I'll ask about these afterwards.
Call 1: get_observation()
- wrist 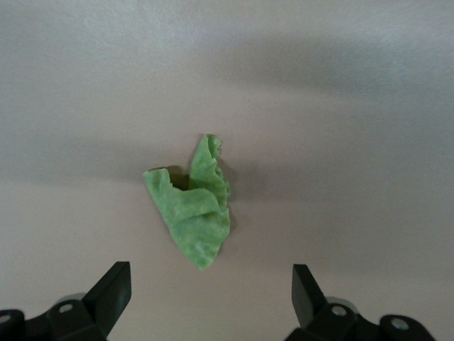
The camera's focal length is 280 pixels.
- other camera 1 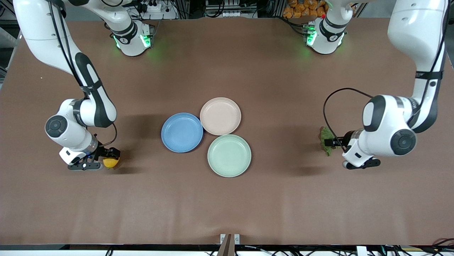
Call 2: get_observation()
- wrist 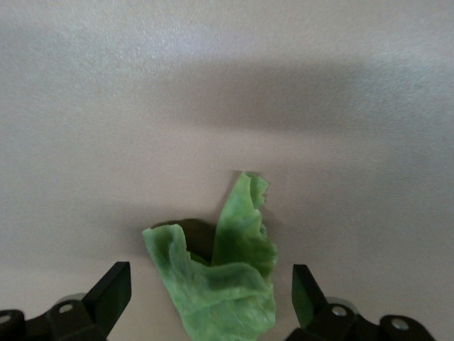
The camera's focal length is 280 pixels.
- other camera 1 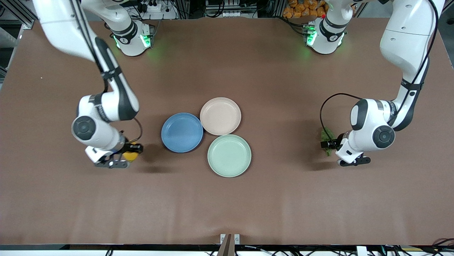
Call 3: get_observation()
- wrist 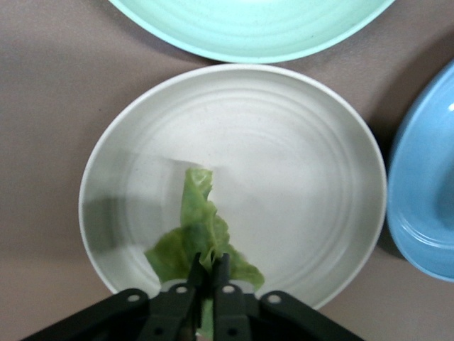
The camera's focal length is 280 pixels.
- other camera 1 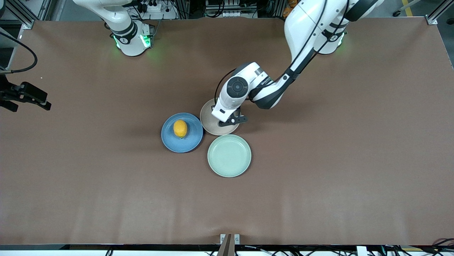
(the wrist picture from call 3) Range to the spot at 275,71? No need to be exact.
15 centimetres
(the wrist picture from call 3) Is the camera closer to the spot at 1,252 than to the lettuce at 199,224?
no
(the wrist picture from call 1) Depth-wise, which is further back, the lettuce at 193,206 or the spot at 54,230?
the spot at 54,230
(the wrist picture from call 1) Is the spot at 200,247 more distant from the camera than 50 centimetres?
no
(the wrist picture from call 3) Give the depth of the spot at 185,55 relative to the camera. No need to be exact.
16 centimetres
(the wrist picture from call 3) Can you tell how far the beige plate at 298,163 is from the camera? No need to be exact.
19 centimetres
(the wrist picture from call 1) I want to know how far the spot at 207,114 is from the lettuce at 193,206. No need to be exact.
8 centimetres
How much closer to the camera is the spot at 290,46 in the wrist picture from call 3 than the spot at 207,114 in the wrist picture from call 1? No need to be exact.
8 centimetres
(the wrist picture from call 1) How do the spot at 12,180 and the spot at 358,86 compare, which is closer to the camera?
the spot at 358,86
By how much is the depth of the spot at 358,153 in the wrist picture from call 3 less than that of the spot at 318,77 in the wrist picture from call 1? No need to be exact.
4 centimetres
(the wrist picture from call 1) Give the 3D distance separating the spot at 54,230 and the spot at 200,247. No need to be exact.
15 centimetres
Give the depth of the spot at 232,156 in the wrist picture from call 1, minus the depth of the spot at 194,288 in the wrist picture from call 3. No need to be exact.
12 centimetres
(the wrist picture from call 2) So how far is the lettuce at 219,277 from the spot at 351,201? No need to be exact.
8 centimetres
